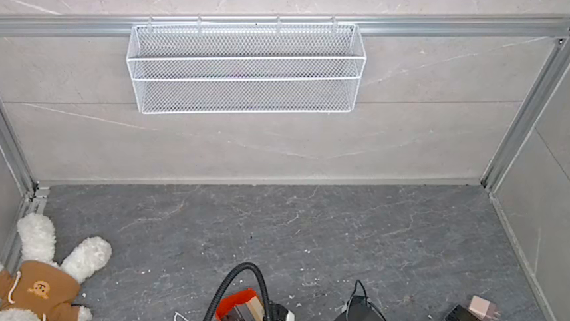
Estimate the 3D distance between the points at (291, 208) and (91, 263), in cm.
48.7
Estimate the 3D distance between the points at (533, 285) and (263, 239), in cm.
62.0
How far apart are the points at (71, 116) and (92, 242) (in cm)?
30.7
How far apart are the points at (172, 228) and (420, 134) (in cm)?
63.2
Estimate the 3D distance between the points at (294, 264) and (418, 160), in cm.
43.6
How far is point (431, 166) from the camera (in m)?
1.243
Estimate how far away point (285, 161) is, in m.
1.216
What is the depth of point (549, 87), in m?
1.029
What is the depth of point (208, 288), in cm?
103.7
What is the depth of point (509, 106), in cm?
110.0
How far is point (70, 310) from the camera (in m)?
0.946
